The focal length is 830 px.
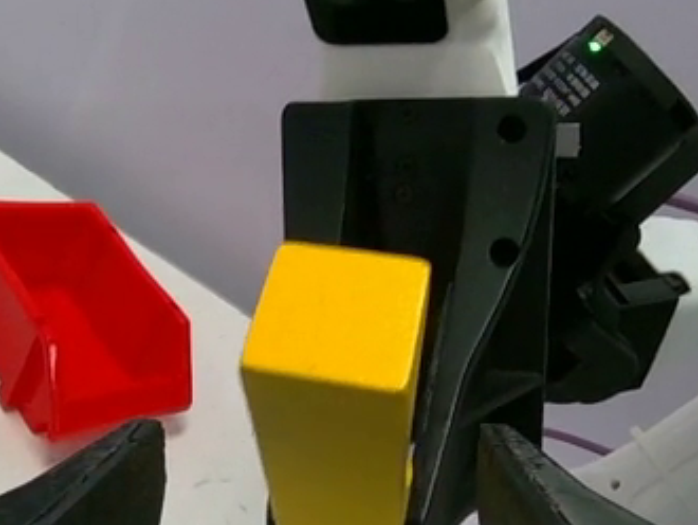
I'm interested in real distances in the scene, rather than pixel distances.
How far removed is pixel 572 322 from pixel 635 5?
0.45 m

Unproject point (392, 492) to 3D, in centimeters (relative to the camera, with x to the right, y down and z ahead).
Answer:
(0.8, 4.0, 14.3)

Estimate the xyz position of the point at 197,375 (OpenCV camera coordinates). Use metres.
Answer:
(-0.127, 0.096, 0.693)

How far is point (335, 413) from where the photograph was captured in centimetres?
12.6

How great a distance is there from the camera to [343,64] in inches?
9.97

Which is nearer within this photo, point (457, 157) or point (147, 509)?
point (147, 509)

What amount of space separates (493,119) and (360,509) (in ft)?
0.37

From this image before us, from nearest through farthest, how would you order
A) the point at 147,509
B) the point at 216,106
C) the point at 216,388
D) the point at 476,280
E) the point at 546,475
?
the point at 546,475
the point at 147,509
the point at 476,280
the point at 216,388
the point at 216,106

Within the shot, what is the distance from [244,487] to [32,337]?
19.6 centimetres

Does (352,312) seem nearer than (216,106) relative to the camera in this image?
Yes

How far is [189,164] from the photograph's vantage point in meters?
0.84

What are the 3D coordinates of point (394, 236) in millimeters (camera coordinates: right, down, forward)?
(13, -7, 238)

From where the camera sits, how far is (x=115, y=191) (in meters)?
0.86

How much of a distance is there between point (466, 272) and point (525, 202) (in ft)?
0.08

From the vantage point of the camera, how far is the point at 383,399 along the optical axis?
12.0cm

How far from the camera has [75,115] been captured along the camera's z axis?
0.85m

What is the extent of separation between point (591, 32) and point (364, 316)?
0.709ft

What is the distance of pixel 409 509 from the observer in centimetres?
17.3

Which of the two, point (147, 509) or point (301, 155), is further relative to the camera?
point (301, 155)

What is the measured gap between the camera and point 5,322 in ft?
1.83

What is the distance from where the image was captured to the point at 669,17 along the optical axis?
27.12 inches

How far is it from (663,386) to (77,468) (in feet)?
2.57

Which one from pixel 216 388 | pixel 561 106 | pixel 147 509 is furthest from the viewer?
pixel 216 388
